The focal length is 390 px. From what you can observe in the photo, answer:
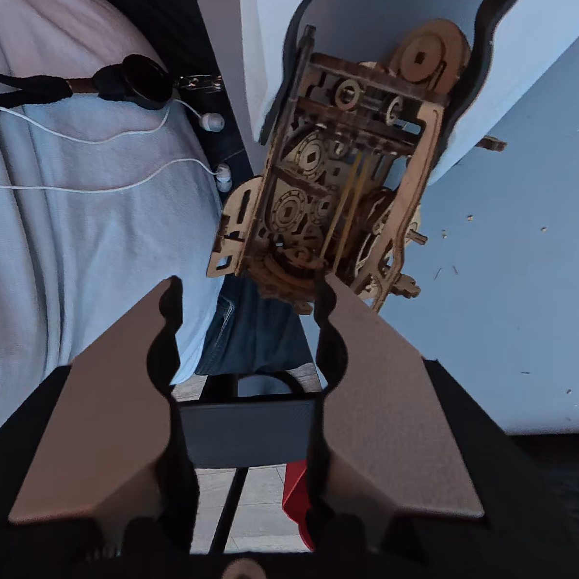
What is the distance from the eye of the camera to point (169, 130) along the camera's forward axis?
0.251 meters

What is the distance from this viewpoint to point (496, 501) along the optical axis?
0.215ft

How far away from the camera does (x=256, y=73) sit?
0.394ft

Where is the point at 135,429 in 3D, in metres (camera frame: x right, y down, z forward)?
(-0.030, 0.027, 0.072)

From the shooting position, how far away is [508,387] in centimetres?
22.8

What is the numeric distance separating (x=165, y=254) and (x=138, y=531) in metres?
0.212

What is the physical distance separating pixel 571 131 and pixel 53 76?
24.9 cm

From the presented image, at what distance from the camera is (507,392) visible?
229 mm

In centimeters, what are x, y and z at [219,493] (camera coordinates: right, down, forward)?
(-26.2, 74.1, 134.8)

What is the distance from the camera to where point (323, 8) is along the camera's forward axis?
173mm

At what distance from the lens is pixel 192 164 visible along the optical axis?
267 mm

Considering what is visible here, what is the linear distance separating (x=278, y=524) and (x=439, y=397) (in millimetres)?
1524

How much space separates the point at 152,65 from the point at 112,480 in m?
0.247

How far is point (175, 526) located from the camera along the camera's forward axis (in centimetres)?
15.2

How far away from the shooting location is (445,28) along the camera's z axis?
0.473ft

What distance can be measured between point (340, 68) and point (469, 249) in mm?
120

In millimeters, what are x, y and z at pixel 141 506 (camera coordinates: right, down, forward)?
(-26, 38, 64)
